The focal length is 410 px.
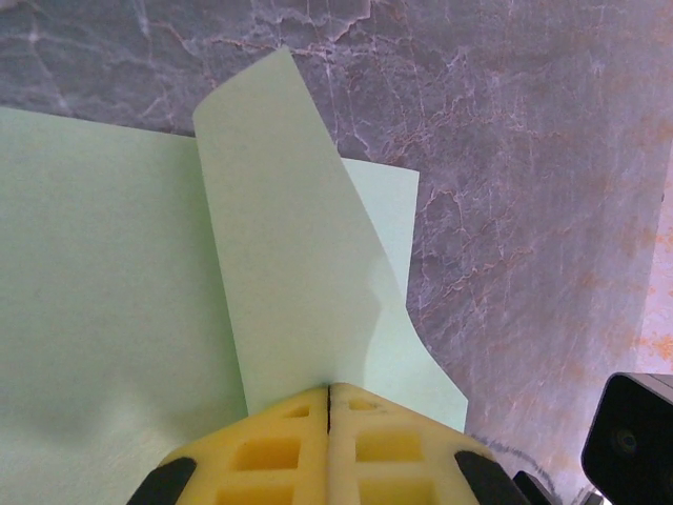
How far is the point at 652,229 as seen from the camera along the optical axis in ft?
1.549

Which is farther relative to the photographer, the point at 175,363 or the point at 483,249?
the point at 483,249

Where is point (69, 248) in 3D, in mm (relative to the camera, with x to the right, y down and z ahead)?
(-41, -1, 64)

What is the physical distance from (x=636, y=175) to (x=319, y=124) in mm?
391

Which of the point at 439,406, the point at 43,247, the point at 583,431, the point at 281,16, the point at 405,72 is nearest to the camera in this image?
the point at 43,247

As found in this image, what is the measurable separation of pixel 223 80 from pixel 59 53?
0.089 ft

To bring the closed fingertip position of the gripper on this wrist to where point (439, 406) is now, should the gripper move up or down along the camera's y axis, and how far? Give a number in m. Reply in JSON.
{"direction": "down", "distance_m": 0.024}

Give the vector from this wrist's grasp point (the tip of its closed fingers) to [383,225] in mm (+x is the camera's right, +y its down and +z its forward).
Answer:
(14, -43, 25)

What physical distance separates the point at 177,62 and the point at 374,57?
0.055 metres

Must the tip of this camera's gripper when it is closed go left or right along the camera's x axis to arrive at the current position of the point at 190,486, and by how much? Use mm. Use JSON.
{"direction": "left", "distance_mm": 21}

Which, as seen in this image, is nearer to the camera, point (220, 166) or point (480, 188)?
point (220, 166)

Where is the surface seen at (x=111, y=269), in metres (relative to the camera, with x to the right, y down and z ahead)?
(-0.037, 0.003, 0.069)

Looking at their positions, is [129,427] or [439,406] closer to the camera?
[129,427]

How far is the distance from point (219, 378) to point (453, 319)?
9.9cm

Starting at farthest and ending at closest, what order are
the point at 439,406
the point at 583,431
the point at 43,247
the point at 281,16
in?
the point at 583,431 > the point at 439,406 > the point at 281,16 > the point at 43,247

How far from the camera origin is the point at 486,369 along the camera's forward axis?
0.185 metres

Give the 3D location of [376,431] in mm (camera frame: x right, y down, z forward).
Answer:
(8, 30, 70)

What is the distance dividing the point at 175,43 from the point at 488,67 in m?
0.121

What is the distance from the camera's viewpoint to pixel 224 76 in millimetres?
79

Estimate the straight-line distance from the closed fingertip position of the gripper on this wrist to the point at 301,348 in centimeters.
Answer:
1.5

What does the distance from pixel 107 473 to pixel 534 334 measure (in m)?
0.216

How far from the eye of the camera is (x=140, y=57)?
0.068m

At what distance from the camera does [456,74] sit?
0.448 feet

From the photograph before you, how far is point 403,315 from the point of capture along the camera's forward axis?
13.2 cm

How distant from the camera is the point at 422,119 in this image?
0.126 m

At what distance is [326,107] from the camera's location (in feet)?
0.321

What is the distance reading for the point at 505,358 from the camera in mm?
199
